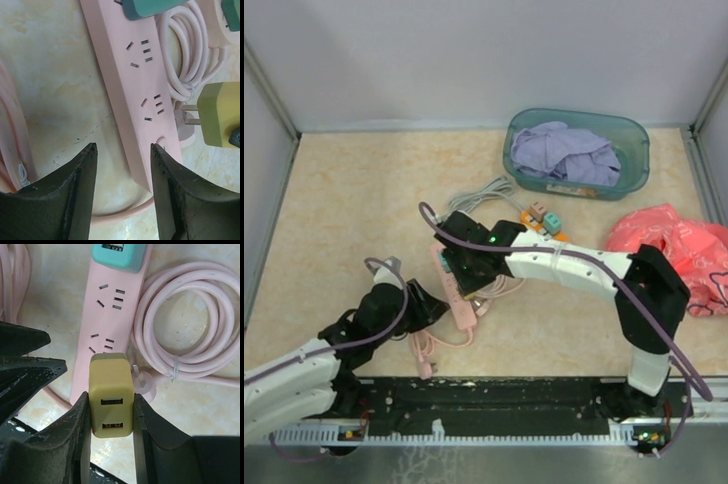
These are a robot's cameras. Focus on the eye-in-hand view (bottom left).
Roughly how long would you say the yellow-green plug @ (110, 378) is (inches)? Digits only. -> 2.1
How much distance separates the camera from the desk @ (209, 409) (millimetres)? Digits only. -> 242
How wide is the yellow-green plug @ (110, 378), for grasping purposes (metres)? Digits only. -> 0.025
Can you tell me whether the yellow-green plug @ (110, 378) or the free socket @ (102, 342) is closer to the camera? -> yellow-green plug
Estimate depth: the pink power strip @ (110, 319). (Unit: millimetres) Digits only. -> 182
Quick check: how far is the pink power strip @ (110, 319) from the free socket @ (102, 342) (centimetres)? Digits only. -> 2.2
